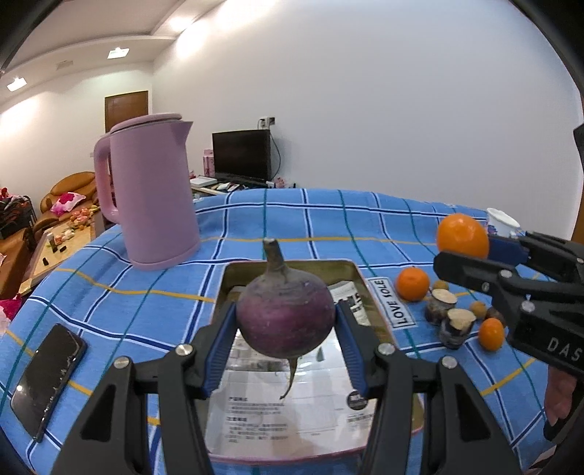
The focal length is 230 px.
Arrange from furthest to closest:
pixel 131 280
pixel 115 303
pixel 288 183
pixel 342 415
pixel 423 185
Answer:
pixel 288 183 > pixel 423 185 > pixel 131 280 > pixel 115 303 > pixel 342 415

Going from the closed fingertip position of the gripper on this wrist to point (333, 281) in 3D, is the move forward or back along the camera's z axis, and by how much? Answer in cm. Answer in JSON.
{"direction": "forward", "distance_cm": 13.1}

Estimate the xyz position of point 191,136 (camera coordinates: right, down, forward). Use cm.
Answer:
(-124.8, -150.7, 250.5)

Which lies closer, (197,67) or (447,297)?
(447,297)

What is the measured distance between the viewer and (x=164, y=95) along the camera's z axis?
2632 mm

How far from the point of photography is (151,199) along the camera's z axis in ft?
0.876

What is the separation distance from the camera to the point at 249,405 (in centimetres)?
14.7

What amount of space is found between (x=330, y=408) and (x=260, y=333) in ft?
0.370

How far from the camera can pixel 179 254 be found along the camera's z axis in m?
0.324

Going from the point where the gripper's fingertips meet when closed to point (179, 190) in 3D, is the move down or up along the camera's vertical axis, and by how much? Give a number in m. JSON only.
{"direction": "up", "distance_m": 0.123}

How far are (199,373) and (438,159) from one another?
4.900 feet

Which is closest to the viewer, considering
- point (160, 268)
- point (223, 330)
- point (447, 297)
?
point (223, 330)

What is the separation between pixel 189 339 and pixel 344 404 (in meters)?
0.159

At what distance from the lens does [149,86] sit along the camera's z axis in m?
2.794

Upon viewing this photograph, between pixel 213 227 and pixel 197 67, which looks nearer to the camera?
pixel 213 227

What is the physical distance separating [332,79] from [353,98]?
0.225m

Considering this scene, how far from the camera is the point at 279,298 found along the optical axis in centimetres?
9.7

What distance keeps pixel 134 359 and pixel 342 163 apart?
1.605 metres

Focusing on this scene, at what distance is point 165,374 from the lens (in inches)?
2.35

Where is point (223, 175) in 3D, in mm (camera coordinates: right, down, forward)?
(-635, -756, 2135)

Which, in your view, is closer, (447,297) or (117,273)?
(447,297)

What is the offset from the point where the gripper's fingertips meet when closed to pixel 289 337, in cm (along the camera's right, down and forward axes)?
(0.2, 0.4, -3.7)

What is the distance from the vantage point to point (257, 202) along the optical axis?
1.411 ft

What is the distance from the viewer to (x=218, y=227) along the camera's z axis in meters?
0.418

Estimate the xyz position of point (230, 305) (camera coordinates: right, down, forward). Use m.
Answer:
(-0.028, 0.028, 0.110)

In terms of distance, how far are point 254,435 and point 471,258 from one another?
0.184m

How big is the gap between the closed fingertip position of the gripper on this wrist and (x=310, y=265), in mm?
128
